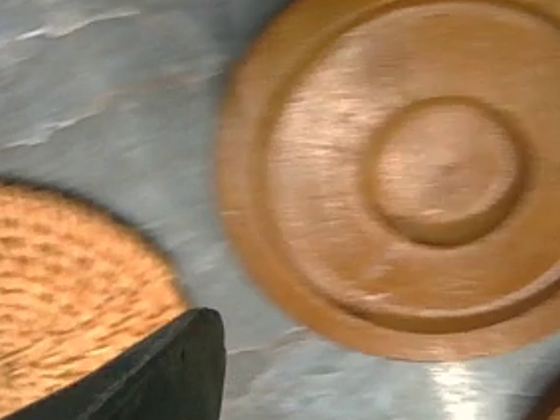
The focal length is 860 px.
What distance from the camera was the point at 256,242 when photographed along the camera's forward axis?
0.212m

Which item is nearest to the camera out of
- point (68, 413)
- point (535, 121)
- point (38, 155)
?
point (68, 413)

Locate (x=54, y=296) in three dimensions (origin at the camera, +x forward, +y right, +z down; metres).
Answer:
(0.228, -0.056, 0.022)

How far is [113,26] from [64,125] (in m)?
0.028

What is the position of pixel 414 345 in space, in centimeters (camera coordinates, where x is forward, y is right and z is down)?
(22.3, 3.6, 3.6)

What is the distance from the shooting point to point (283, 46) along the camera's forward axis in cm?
18.4

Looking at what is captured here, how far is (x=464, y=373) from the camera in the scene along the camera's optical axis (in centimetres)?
24.2

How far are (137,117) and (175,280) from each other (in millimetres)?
45

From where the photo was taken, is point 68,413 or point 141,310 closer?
point 68,413

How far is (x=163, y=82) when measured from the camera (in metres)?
0.201

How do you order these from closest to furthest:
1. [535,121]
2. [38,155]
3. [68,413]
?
[68,413], [535,121], [38,155]

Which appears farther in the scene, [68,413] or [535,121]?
[535,121]

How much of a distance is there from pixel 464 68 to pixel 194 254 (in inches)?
3.34

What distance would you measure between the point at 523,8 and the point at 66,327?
14.0 centimetres

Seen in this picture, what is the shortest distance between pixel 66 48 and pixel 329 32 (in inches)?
2.34

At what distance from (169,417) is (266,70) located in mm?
90

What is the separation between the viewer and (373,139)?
19.9cm

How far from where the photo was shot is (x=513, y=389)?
0.244m

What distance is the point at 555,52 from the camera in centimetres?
18.1

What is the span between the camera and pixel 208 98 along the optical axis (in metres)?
0.202

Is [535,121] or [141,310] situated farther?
[141,310]

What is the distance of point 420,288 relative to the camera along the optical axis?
217 mm

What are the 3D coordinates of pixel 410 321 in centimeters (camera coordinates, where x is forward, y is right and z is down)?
(22.0, 3.4, 2.9)
